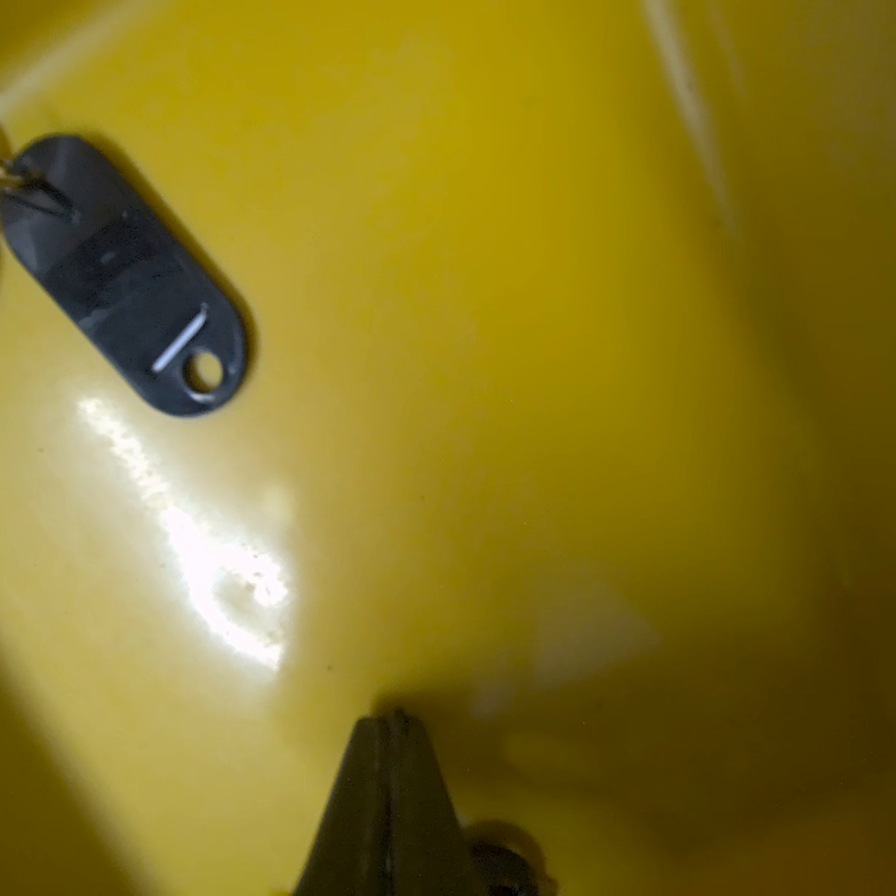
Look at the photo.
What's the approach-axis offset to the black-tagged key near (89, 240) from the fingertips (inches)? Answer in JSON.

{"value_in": 1.0}

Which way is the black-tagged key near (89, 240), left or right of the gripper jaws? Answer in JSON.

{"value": "left"}

